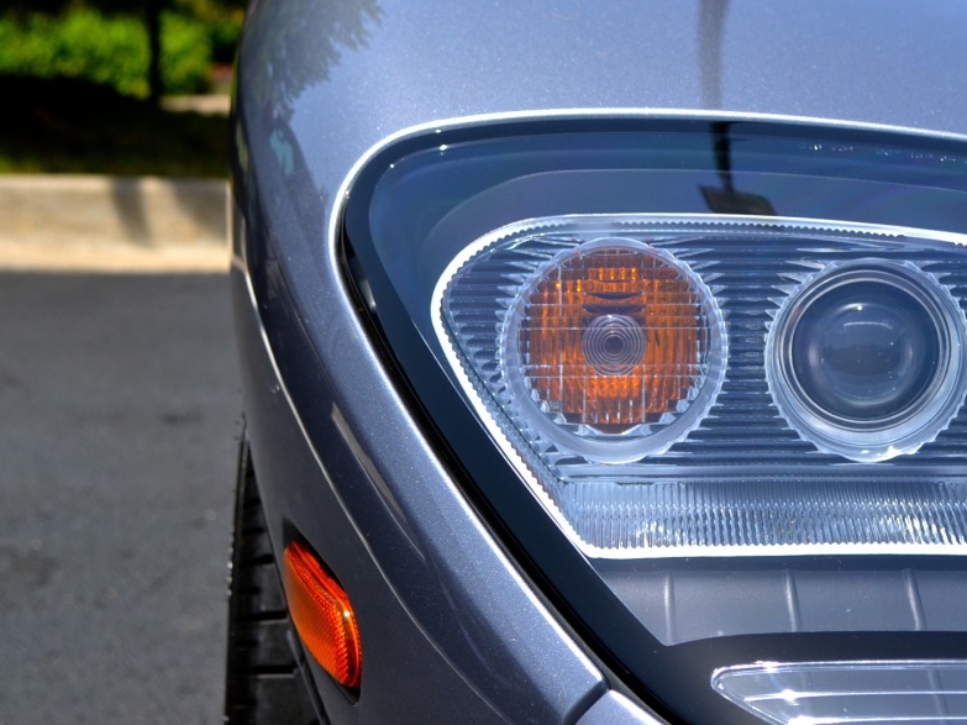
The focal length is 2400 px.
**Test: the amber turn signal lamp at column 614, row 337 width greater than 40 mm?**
yes

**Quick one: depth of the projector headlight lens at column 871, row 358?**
Around 1084 mm.

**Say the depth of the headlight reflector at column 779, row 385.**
That's 1081 mm.

